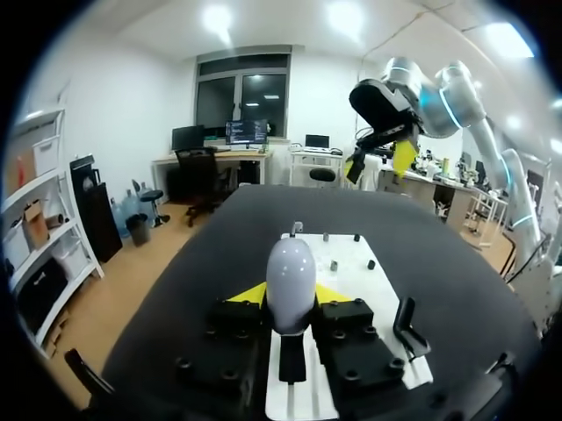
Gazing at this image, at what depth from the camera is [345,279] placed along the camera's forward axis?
232 millimetres

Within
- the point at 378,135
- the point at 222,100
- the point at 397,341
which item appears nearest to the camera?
the point at 397,341

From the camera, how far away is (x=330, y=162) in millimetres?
2253

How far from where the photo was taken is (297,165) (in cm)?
230.9

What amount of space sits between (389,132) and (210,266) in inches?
13.63

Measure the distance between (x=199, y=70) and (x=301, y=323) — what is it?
149.87 inches

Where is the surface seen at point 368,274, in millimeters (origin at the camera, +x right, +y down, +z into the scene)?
(114, 87, 239)

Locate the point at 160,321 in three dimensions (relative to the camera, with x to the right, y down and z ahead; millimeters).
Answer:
(-151, 125, 150)

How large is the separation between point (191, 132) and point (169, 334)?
278.8 cm

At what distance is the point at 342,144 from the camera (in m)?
2.601

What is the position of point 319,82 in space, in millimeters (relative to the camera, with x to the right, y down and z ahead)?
(448, -1995, 2233)

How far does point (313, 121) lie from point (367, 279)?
8.929 ft

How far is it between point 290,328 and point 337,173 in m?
2.287

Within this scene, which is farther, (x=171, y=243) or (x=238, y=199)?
(x=171, y=243)

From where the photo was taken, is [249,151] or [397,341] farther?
[249,151]

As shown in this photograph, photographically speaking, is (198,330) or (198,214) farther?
(198,214)

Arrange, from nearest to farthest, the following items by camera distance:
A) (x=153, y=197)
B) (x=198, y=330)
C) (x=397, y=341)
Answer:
1. (x=397, y=341)
2. (x=198, y=330)
3. (x=153, y=197)

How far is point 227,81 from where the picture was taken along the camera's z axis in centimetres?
239.9

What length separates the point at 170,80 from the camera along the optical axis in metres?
1.896

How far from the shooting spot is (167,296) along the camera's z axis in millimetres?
187

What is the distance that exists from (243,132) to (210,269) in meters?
2.393

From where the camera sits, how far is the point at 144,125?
170.9 centimetres

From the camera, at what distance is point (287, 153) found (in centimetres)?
258.2
